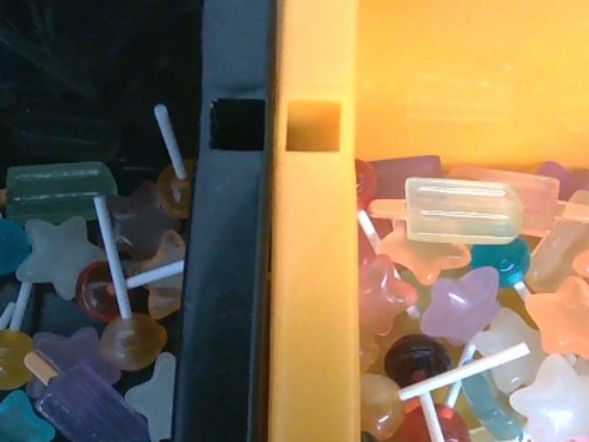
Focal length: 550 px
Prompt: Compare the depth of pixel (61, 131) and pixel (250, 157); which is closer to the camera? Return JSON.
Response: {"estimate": "pixel (250, 157)"}

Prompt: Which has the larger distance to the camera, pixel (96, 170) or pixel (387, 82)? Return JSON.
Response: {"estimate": "pixel (96, 170)"}

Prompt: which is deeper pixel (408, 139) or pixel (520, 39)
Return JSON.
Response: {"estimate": "pixel (408, 139)"}

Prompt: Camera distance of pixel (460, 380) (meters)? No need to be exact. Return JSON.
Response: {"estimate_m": 0.12}

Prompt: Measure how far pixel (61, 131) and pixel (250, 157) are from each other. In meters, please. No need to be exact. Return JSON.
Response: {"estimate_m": 0.08}

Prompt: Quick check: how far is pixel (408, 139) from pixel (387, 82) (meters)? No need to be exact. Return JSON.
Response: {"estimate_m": 0.02}

